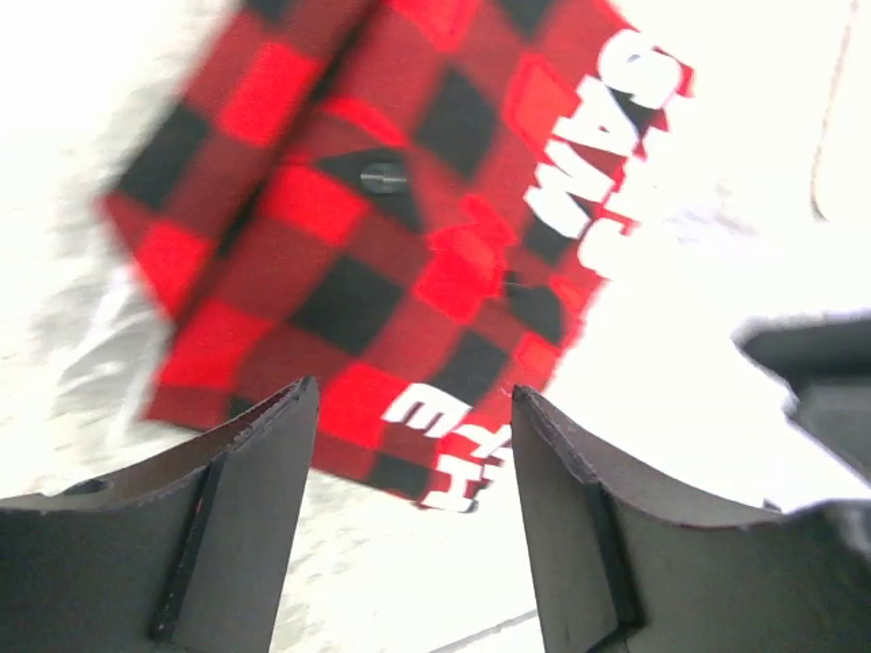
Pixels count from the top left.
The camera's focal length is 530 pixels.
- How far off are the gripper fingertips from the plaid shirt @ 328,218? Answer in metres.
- 0.089 meters
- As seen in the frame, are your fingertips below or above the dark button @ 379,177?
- below
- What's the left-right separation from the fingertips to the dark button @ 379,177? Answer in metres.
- 0.017 meters left
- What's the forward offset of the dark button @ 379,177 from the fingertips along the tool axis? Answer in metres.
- 0.097 meters
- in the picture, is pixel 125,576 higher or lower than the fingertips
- lower
